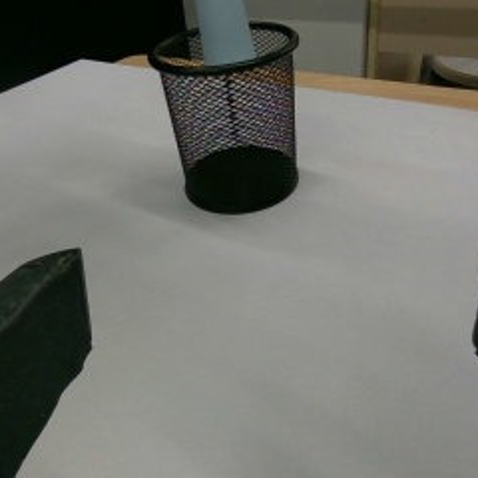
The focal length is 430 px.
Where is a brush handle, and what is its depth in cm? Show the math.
Location: (222, 28)
Edges: (199, 34), (248, 26)
Apparent size = √((248 − 199)² + (34 − 26)²) = 50 px
Physical size ≈ 3.1 cm
Depth = focal length × physical size ÷ apparent size = 430 × 3.1 ÷ 50 = 26.7 cm
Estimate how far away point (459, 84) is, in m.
1.771
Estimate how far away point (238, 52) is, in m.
0.274
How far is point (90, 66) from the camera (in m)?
0.599
